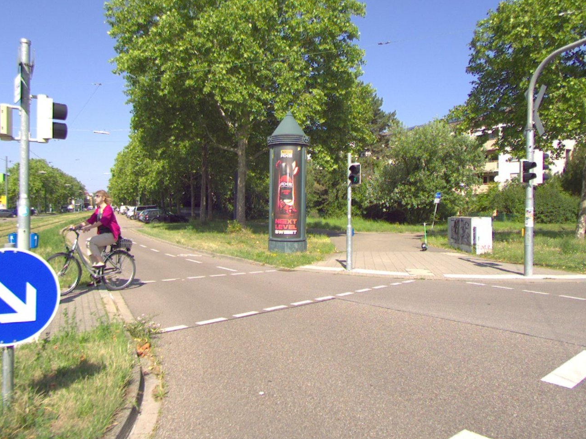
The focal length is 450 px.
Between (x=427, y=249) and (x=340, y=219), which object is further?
(x=340, y=219)

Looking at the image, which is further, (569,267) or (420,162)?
(420,162)

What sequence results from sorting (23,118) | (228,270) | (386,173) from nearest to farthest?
(23,118) → (228,270) → (386,173)

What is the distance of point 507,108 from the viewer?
80.4 feet

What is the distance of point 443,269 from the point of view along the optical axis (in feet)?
43.4

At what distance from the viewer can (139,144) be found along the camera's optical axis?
26621mm

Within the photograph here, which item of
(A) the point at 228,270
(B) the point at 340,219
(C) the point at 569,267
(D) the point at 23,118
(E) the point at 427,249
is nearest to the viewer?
(D) the point at 23,118

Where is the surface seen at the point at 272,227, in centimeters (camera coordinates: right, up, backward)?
(-83, -28, -1752)

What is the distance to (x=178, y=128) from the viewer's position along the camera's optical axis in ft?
82.1

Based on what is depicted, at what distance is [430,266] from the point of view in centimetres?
1379

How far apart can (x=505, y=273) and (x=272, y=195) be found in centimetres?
842

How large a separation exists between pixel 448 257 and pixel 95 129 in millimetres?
33109

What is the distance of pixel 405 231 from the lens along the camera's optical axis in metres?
33.9

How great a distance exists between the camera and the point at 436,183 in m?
38.3

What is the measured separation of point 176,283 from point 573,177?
180 ft

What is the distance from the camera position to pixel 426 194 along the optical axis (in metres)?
38.5

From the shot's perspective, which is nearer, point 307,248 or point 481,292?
point 481,292

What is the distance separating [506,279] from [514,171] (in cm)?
5245

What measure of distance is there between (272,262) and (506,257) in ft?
26.5

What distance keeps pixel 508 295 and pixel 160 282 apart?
6836 millimetres

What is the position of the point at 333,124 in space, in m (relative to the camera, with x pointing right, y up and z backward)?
(2.05, 4.74, -23.48)

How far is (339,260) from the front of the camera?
603 inches

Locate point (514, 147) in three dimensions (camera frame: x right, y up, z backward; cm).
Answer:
(1014, 321, -2179)
